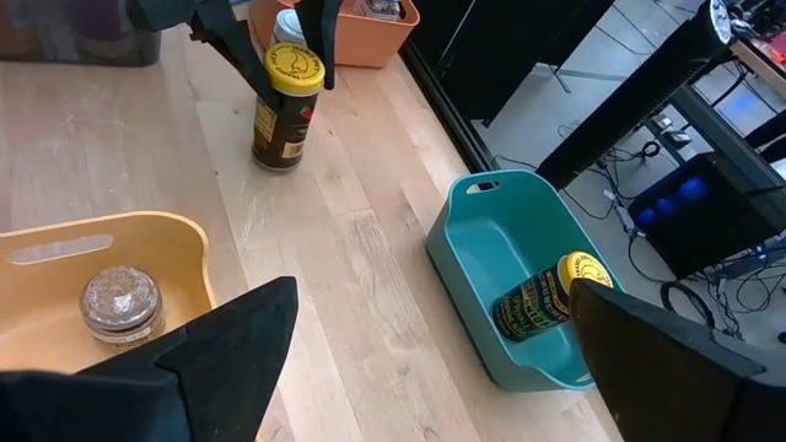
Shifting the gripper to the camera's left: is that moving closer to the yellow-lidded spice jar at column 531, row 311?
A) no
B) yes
A
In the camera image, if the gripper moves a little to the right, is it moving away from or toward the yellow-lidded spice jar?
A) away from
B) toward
B
